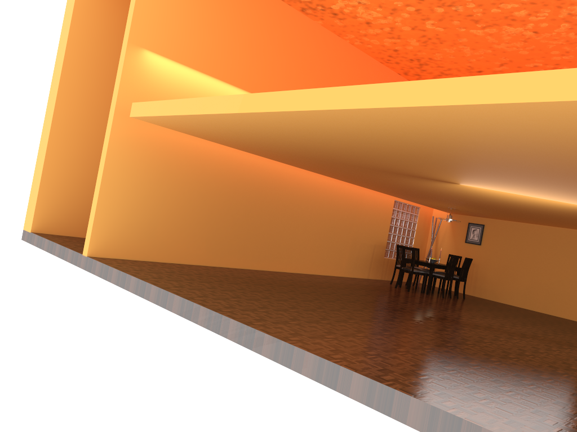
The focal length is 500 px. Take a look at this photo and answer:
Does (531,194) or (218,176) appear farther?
(218,176)

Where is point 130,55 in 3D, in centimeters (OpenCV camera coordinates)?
(-193, -197, 611)

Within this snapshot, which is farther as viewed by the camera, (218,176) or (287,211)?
(287,211)

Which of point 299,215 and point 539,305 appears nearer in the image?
point 299,215

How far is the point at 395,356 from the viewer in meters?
3.78

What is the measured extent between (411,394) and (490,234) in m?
8.62

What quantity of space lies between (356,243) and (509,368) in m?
5.73

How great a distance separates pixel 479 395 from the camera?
3.16 meters

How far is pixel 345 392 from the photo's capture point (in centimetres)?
319

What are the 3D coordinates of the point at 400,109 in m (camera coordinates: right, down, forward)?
(0.73, -0.69, 3.25)

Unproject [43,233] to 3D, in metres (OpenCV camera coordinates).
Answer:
(-3.72, 0.26, 7.58)

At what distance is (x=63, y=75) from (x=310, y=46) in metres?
3.88

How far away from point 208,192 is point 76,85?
8.94ft

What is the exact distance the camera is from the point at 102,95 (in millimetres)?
7965

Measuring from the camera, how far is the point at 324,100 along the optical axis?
144 inches

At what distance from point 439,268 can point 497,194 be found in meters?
3.01

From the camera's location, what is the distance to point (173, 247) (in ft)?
22.6

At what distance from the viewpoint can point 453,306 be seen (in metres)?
8.04

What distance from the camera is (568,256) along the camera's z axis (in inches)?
379

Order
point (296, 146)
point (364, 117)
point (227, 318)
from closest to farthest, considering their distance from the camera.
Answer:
point (364, 117)
point (227, 318)
point (296, 146)

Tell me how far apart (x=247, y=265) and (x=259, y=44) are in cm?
338

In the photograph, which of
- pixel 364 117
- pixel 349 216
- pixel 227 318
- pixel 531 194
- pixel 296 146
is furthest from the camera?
pixel 349 216

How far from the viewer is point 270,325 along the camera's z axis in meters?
4.05
